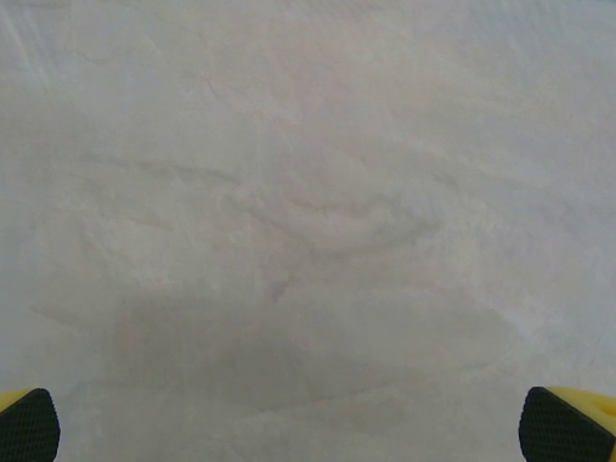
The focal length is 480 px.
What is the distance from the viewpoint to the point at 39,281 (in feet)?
0.623

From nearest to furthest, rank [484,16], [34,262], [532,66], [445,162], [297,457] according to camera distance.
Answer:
[297,457], [34,262], [445,162], [532,66], [484,16]

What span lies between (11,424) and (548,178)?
258 millimetres

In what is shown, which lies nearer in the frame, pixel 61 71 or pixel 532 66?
pixel 61 71

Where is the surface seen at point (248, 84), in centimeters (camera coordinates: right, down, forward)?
(-3.4, -8.4, 27.2)

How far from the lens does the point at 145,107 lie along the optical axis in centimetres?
25.2

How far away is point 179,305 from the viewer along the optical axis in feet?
0.628

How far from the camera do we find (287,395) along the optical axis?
17.6cm

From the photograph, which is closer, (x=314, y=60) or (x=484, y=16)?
(x=314, y=60)

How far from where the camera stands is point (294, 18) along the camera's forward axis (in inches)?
12.34

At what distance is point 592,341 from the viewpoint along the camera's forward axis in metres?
0.205

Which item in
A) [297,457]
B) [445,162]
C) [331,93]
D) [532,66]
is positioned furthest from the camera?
[532,66]

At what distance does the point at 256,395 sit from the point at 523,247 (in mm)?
141

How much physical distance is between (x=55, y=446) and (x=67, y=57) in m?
0.246

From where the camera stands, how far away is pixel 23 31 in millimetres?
279

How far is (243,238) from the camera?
0.213 metres

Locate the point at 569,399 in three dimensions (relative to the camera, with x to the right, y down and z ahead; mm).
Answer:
(45, 29, 83)

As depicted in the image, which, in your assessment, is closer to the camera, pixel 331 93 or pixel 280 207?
pixel 280 207

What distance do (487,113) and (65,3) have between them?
27.4 cm

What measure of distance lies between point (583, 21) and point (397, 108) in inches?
7.15

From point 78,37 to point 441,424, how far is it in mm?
287

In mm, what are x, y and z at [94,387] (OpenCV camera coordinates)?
(-78, 57, 170)

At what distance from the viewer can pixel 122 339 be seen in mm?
181
